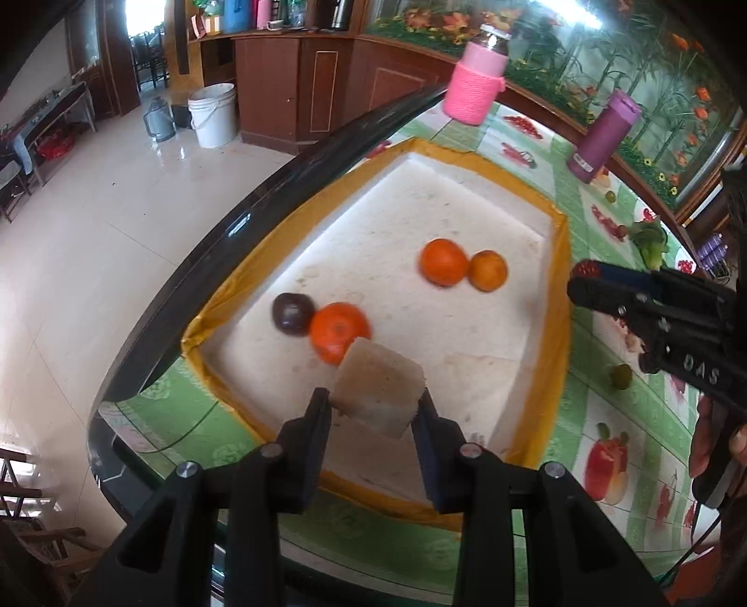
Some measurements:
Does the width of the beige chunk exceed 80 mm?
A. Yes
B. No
B
